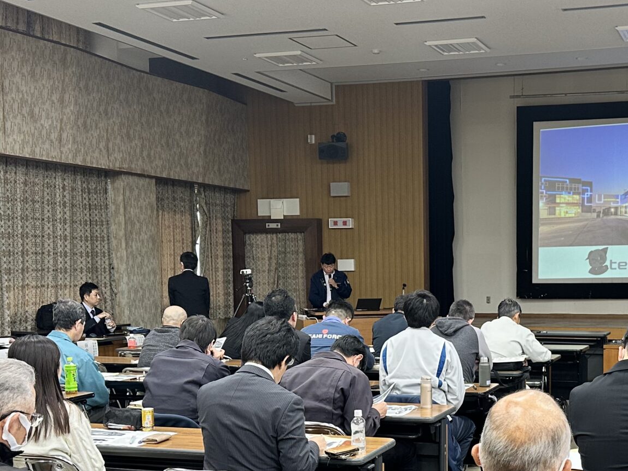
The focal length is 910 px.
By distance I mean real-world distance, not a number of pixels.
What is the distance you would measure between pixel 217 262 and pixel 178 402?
318 inches

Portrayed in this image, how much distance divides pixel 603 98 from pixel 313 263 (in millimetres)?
4674

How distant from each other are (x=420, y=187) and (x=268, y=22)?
4.50 meters

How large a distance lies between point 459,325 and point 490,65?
5815mm

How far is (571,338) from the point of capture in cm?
1108

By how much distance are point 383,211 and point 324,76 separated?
6.54 feet

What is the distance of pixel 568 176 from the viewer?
1222cm

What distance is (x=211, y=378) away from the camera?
555cm

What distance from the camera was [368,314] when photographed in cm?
1212

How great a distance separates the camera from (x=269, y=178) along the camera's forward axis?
45.6 feet

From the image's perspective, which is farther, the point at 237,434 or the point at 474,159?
the point at 474,159

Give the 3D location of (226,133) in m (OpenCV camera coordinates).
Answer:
(-1.19, -1.41, 13.52)

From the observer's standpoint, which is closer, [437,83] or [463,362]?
[463,362]

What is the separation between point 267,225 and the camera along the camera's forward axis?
13.7 m

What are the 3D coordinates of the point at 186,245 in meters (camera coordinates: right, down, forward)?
(-1.69, 0.17, 12.91)

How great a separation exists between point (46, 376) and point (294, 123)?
10.2m

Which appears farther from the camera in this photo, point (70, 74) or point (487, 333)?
point (70, 74)

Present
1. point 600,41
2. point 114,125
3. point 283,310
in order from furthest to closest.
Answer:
point 114,125 > point 600,41 > point 283,310

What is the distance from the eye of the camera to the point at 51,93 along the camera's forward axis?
34.1ft

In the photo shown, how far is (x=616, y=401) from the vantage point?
328 cm

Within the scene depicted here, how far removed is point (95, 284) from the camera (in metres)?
10.4

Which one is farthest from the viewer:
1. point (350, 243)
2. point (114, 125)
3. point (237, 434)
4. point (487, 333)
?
point (350, 243)

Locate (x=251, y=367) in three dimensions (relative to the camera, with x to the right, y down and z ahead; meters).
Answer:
(-0.26, 0.57, 3.99)
